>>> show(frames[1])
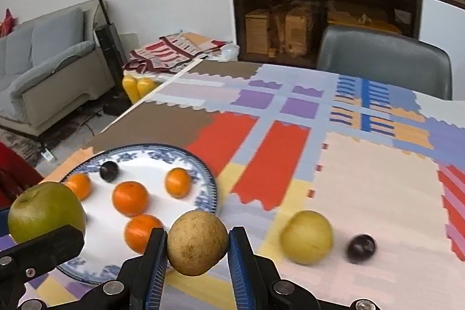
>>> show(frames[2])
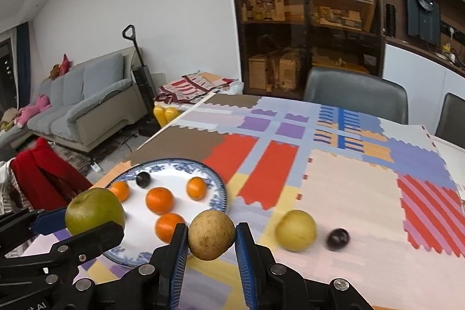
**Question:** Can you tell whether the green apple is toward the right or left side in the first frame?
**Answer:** left

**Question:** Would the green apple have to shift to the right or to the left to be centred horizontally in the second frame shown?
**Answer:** right

